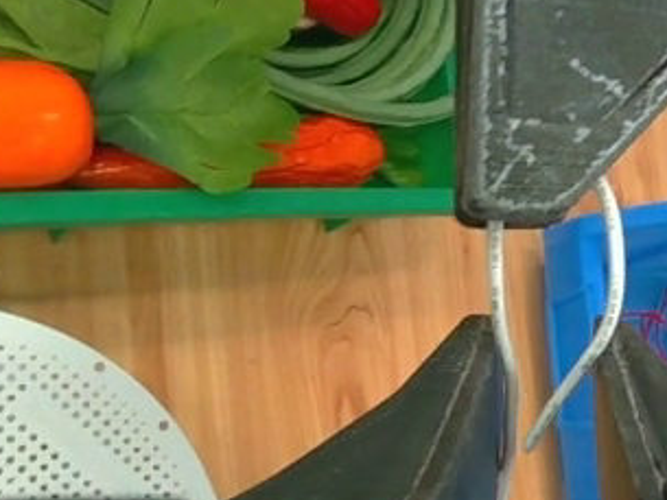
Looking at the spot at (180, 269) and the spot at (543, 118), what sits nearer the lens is the spot at (543, 118).
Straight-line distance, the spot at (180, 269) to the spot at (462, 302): 0.155 metres.
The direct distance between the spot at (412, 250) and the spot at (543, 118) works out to 0.397 metres.
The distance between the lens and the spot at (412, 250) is 0.506 metres.
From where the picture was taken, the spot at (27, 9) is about 0.370 metres away.
